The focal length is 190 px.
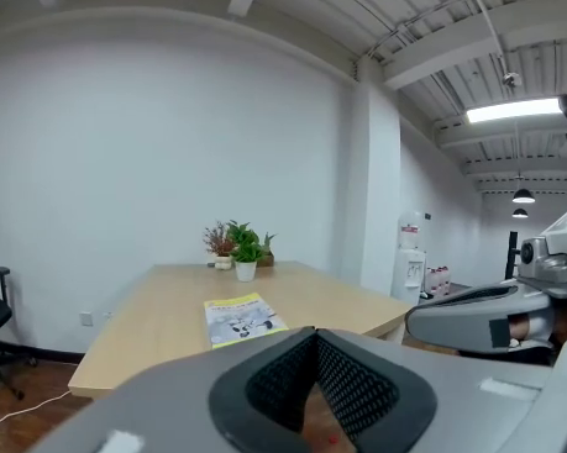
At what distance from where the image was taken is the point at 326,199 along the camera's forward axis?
163.7 cm

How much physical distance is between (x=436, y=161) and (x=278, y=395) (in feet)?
13.333

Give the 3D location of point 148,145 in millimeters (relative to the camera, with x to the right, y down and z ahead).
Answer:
(-881, -528, 1058)

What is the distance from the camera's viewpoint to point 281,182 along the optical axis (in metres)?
1.456

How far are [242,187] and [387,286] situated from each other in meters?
1.671

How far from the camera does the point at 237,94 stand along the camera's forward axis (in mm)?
1274

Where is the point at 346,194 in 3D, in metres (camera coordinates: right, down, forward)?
(0.604, -0.319, 1.727)

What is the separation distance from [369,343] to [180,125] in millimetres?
1490

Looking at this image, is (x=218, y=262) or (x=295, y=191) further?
(x=295, y=191)

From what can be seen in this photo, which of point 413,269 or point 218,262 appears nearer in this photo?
point 218,262

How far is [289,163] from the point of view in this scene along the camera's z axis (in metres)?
1.483

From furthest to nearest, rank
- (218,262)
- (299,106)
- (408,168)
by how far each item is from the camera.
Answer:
1. (408,168)
2. (299,106)
3. (218,262)

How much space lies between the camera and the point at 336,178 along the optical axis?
66.19 inches

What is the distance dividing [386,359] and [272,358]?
0.149 feet

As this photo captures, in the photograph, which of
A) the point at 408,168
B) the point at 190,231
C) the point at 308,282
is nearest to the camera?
the point at 308,282

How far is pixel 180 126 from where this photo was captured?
3.723ft

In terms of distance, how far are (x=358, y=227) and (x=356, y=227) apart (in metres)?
0.027

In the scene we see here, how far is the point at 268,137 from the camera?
140.0cm

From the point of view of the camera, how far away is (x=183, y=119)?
44.67 inches

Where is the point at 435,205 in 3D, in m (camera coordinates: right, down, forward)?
(2.660, -0.413, 2.647)

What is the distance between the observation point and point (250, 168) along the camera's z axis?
135.0 centimetres

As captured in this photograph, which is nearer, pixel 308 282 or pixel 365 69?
pixel 308 282

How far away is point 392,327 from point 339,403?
61.5 centimetres
